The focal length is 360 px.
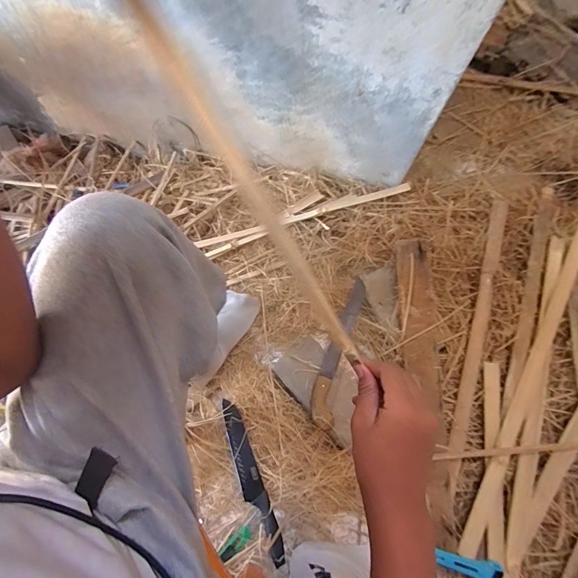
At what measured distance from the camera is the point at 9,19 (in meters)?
0.658

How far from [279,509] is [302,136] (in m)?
0.763

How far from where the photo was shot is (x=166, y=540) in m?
0.335

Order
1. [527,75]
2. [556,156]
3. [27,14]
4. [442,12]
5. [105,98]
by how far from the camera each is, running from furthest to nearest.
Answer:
[527,75] → [556,156] → [105,98] → [27,14] → [442,12]

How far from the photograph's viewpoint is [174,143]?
2.872 feet

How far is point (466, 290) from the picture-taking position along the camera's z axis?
80.4 centimetres

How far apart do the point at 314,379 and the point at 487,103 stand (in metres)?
0.951

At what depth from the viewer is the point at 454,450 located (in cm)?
67.8

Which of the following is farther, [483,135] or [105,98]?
[483,135]

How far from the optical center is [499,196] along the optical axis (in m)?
0.857

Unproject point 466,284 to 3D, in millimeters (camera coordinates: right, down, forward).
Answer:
(380, -8, 807)

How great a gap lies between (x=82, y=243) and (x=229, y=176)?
25.10 inches

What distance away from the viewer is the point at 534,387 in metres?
0.725

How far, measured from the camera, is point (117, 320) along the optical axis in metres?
0.325

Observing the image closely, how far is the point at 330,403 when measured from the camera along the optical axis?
679mm

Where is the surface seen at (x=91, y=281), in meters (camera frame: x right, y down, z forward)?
(-0.182, -0.006, 0.318)

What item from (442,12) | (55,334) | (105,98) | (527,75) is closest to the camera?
(55,334)

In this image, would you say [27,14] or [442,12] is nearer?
[442,12]

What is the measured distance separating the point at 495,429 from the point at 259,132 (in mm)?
773

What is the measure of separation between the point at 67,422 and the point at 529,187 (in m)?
1.081

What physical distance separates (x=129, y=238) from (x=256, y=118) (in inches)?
21.78

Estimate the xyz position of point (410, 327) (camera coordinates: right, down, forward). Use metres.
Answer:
(0.238, 0.078, 0.730)

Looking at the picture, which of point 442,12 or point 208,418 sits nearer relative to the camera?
point 442,12
